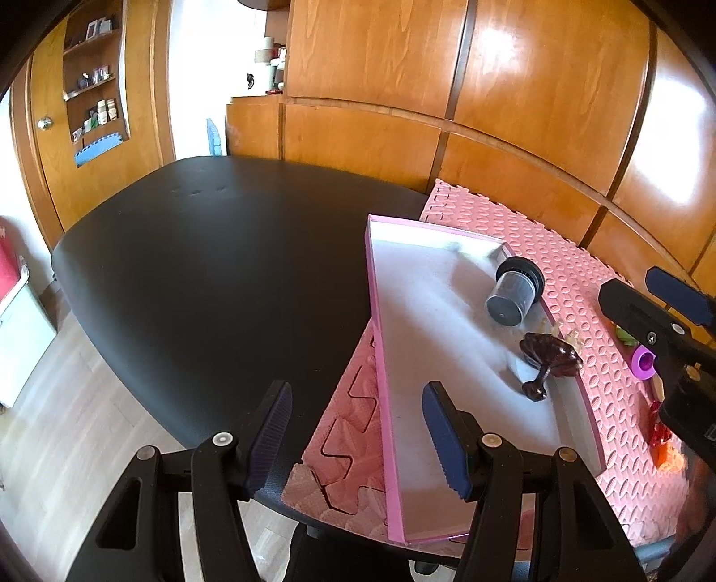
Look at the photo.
The distance from the camera to point 450,164 is forty-eight centimetres.
The photo places point 506,181 at a depth of forty-five centimetres.
Measured from the camera, the closer of point 213,118 and point 312,349 is point 312,349.
